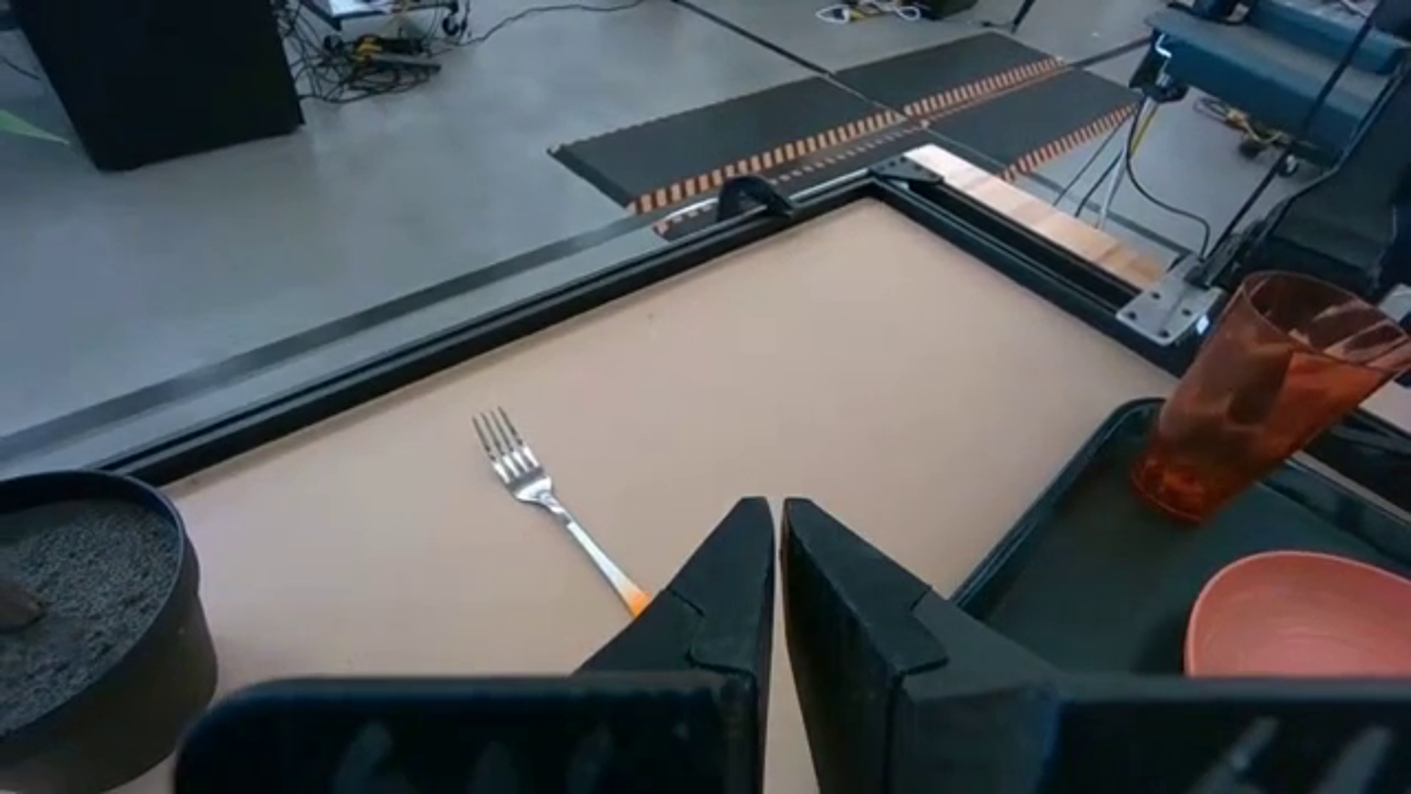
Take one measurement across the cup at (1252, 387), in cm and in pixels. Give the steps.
Actual span ≈ 8.4 cm
Endpoints: (1211, 333), (1299, 449)
Apparent span = √((1299 - 1211)² + (449 - 333)²) = 146 px
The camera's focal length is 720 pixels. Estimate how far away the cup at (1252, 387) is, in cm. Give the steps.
Depth = focal length × actual span / apparent span = 720 × 8.4 / 146 = 41.4 cm
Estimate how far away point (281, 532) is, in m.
0.418
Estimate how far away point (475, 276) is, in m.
1.982
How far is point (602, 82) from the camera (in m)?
2.945
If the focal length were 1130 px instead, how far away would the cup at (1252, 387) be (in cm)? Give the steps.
Depth = focal length × actual span / apparent span = 1130 × 8.4 / 146 = 65.0 cm
